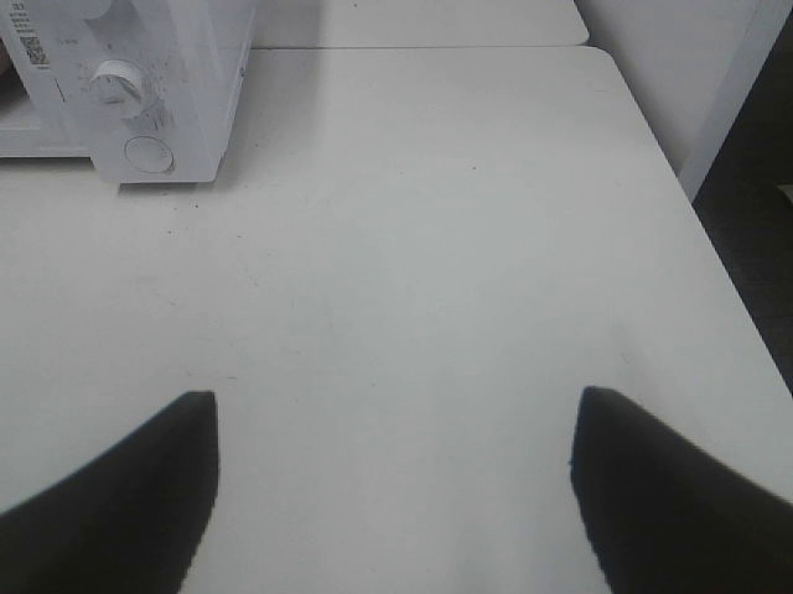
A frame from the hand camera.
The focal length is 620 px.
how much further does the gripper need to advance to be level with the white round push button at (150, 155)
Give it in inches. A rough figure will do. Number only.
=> 16
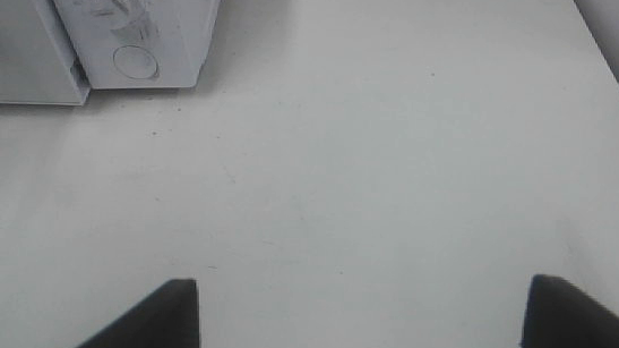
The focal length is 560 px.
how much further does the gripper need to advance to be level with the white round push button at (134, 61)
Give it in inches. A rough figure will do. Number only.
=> 16
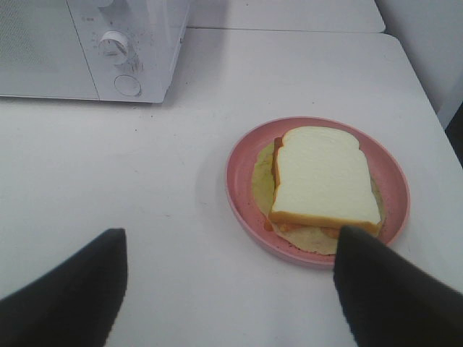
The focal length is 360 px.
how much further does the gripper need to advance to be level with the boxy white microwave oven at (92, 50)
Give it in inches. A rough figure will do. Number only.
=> 15
